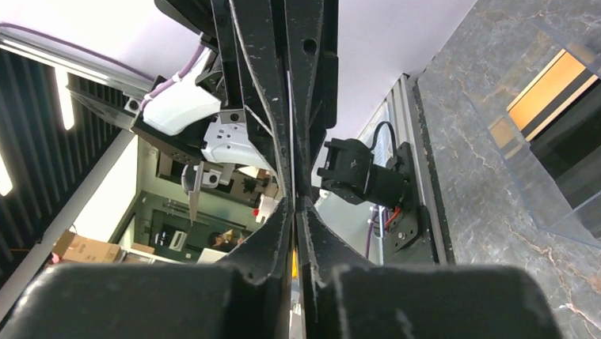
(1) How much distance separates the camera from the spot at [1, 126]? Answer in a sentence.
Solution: The spot at [1, 126] lies at roughly 276.4 cm from the camera.
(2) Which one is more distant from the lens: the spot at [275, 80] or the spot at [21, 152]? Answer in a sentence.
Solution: Between the spot at [275, 80] and the spot at [21, 152], the greater distance from the camera belongs to the spot at [21, 152].
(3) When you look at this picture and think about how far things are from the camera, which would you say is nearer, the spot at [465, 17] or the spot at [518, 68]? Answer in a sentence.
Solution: In this photo, of the spot at [465, 17] and the spot at [518, 68], the one closer to the camera is the spot at [518, 68].
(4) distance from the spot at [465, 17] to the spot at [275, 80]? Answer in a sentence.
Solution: Taking depth into account, the spot at [465, 17] and the spot at [275, 80] are 54.0 cm apart.
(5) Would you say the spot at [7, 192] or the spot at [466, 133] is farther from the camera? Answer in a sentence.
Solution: Comparing the spot at [466, 133] and the spot at [7, 192], the more distant object is the spot at [7, 192].
